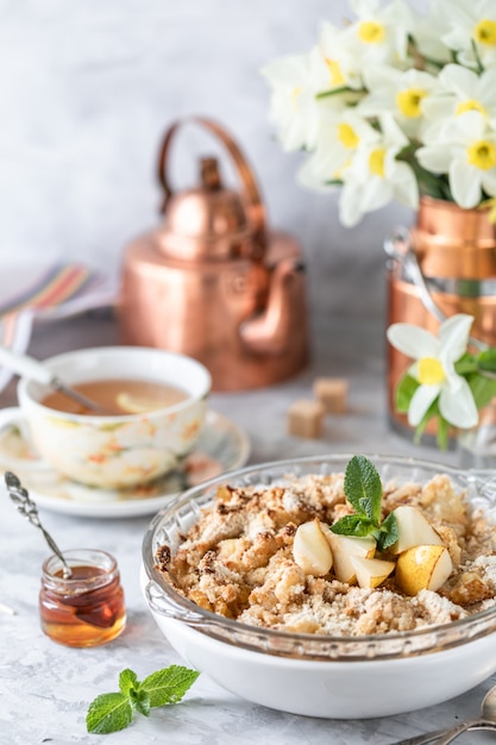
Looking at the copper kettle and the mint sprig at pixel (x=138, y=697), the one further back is the copper kettle.
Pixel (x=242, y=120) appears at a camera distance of 1.52 m.
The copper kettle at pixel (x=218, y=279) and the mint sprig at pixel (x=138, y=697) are 0.47 m apart.
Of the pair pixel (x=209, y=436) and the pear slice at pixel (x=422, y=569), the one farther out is pixel (x=209, y=436).
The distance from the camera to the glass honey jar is 1.04 m.
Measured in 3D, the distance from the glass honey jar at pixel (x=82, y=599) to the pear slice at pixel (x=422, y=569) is 0.20 m.
